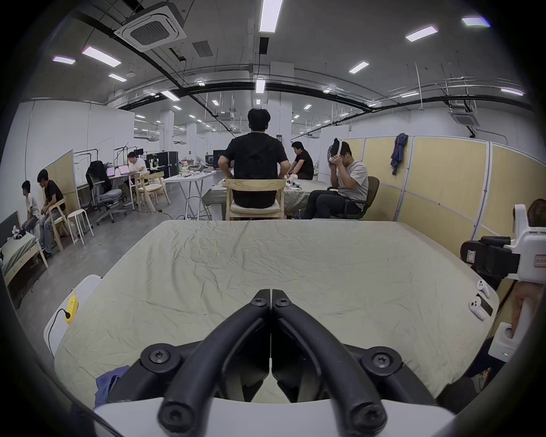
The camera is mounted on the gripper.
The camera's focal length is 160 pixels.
farther object (the point at (273, 242) | the point at (386, 121)): the point at (386, 121)
the point at (161, 100) depth value: 4.2 metres
depth reading for the point at (365, 215): 2.2 metres
3D distance between the point at (154, 164) and the point at (273, 242): 6.1 metres
lens-to-point at (154, 164) distance: 4.6 metres
depth at the point at (193, 334): 0.3 metres
the point at (247, 97) camera depth: 6.1 metres
